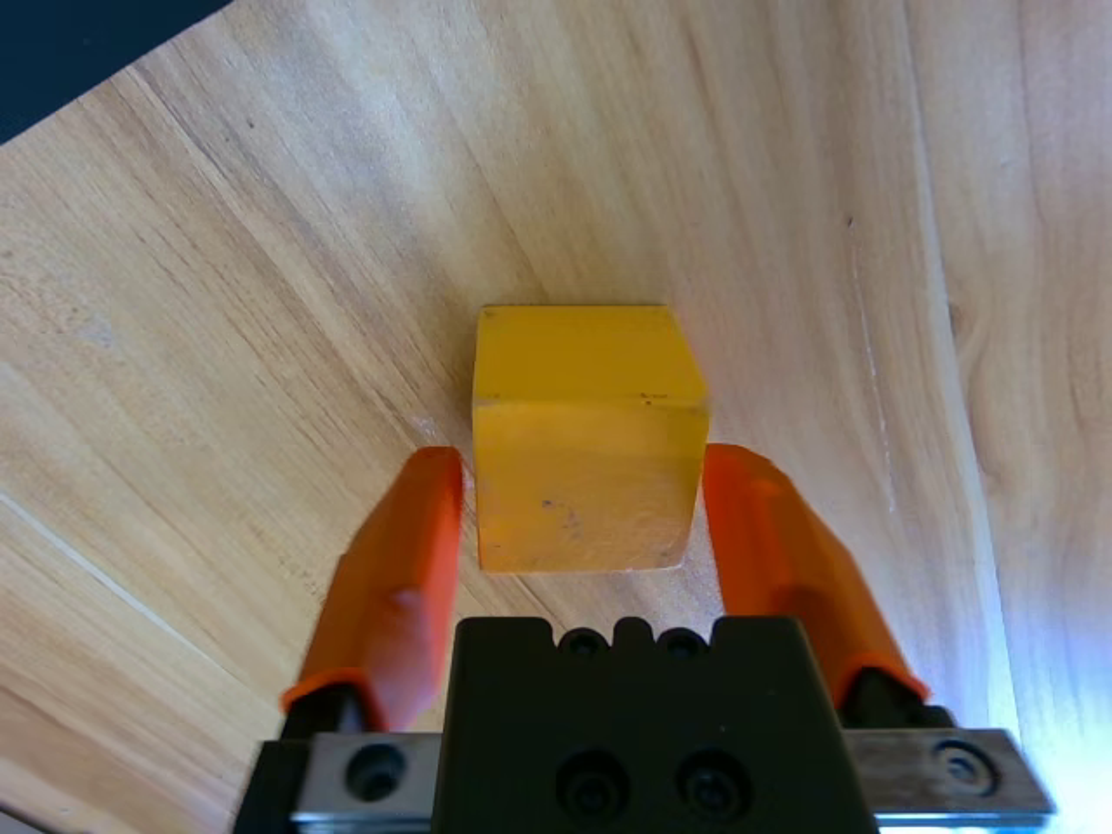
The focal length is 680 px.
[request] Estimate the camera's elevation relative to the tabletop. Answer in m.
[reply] 0.133 m.
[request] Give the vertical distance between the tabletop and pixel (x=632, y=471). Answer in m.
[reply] 0.038 m.
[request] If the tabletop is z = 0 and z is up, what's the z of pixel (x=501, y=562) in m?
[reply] 0.037 m.
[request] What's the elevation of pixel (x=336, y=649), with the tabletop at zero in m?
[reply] 0.071 m.
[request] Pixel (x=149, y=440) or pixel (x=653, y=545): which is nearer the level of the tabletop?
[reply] Pixel (x=149, y=440).
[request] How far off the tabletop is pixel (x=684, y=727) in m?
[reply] 0.094 m.
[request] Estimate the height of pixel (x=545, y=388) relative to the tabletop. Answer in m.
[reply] 0.033 m.
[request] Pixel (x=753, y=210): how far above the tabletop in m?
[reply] 0.000 m.
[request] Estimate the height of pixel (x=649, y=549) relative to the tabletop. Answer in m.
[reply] 0.038 m.
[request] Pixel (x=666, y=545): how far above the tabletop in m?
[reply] 0.038 m.
